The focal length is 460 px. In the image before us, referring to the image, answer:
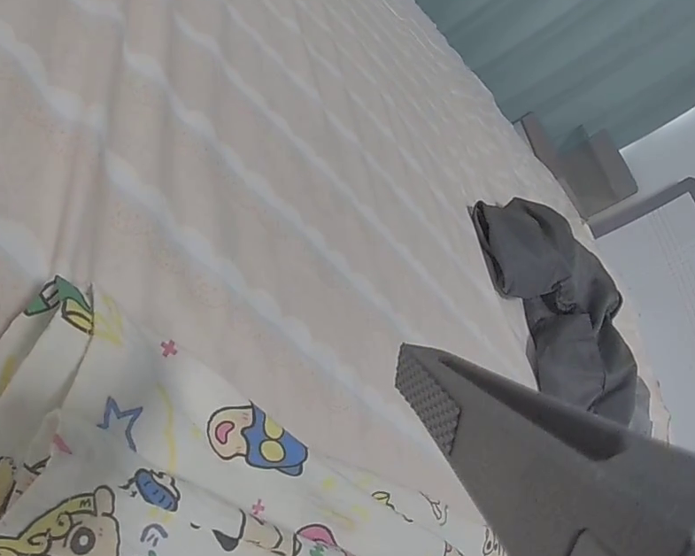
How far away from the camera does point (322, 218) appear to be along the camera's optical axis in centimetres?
35.7

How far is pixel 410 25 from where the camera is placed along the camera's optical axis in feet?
2.952

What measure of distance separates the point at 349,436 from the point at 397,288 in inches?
5.87

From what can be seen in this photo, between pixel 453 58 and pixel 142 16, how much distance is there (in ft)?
3.410

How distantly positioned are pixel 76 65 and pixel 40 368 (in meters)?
0.169

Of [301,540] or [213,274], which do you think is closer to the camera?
[301,540]

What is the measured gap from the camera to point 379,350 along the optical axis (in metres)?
0.366

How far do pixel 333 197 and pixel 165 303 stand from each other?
19.8 centimetres

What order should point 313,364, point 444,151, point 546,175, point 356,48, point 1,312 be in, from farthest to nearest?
point 546,175 → point 444,151 → point 356,48 → point 313,364 → point 1,312

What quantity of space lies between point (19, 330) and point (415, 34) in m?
0.949

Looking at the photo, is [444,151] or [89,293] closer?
[89,293]

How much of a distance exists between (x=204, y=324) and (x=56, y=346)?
0.321ft

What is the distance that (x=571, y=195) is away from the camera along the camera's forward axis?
175.4 cm

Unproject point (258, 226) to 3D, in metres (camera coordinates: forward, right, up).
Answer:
(0.292, -0.055, 0.032)

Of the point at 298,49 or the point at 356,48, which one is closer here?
the point at 298,49

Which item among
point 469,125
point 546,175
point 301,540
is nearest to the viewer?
point 301,540

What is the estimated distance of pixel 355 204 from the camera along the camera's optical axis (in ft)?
1.333

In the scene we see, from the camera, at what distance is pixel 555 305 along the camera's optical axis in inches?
28.32

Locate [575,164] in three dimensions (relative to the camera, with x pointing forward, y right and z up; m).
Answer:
(1.947, 0.989, 0.418)

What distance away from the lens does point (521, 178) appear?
110.7 cm

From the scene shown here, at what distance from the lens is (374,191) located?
0.445m

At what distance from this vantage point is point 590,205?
1.843m

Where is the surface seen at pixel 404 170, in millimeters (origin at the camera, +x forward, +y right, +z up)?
(531, 67, 118)
